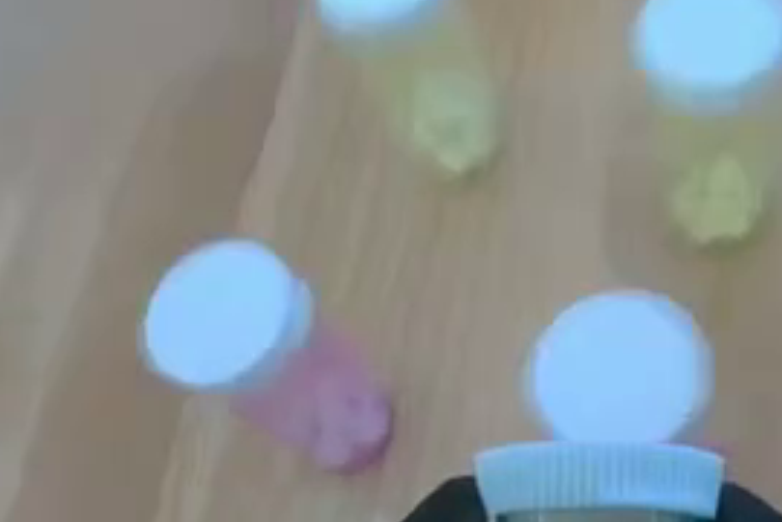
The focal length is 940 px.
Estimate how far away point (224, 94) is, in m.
0.32
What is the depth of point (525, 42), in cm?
24.3
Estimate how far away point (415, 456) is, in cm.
20.6
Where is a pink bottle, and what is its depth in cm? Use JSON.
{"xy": [238, 343], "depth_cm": 15.4}
